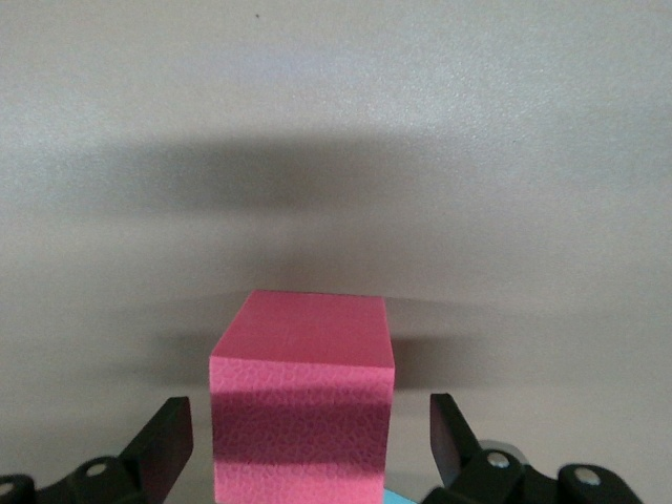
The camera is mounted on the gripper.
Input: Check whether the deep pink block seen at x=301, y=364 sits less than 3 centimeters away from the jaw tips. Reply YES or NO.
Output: NO
